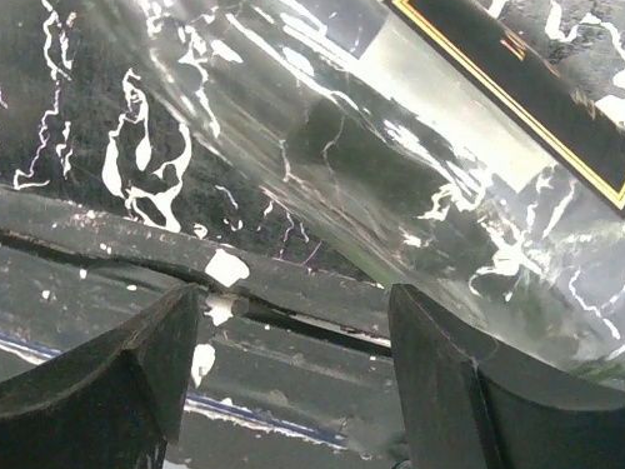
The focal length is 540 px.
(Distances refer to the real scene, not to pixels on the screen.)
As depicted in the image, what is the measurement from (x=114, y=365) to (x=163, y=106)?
0.159m

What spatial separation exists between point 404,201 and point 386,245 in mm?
23

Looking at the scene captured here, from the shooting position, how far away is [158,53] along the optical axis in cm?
21.2

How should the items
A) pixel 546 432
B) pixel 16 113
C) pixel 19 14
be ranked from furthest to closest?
pixel 16 113, pixel 19 14, pixel 546 432

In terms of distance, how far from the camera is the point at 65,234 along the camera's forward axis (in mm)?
267

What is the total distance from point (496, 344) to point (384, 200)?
110 mm

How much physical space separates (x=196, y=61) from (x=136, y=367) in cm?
14.5

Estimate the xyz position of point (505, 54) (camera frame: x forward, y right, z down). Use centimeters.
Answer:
(16.2, 5.8, -5.4)

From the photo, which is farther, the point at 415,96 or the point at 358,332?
the point at 358,332

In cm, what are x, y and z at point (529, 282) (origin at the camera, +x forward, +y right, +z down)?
(19.1, 7.6, 1.7)

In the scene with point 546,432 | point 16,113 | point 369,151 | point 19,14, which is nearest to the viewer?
point 546,432

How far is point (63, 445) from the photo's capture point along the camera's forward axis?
0.216 feet

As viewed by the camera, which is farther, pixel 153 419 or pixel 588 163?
pixel 588 163

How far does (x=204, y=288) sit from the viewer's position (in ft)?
0.878

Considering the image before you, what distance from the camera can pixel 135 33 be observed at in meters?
0.211

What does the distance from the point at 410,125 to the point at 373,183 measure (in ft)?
0.097

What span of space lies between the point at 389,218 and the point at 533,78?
71 millimetres

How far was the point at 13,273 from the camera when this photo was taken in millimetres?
285

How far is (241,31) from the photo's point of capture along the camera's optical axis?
194mm

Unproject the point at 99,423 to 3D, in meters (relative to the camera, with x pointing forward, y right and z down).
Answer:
(0.077, -0.031, 0.027)

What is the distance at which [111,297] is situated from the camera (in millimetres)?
280

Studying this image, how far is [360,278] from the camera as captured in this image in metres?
0.245

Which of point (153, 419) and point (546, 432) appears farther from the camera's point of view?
point (153, 419)
